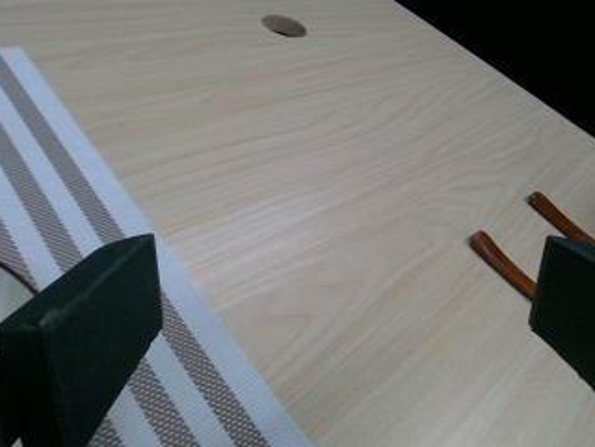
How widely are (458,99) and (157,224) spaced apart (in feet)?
1.167

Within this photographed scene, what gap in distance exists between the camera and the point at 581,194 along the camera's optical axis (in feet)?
1.222

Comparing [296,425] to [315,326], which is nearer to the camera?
[296,425]

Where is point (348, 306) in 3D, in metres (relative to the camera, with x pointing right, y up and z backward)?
(0.029, -0.046, -0.226)

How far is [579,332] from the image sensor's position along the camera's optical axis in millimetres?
80

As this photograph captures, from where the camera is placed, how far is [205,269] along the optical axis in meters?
0.220

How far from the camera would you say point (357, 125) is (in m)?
0.350

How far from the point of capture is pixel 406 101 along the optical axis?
15.80 inches

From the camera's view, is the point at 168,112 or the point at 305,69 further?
the point at 305,69

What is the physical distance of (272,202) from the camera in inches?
10.42

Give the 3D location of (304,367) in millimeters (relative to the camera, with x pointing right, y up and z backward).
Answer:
(3, -70, -197)

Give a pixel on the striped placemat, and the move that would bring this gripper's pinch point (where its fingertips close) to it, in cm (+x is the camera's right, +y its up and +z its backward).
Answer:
(0, 148), offset (-18.4, 5.1, -12.4)

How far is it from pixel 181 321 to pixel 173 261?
35 millimetres

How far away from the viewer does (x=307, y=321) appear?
0.703 ft

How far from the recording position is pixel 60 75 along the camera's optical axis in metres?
0.292

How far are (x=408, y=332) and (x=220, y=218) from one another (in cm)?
12.7

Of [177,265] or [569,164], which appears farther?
[569,164]

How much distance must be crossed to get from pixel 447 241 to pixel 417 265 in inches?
1.52
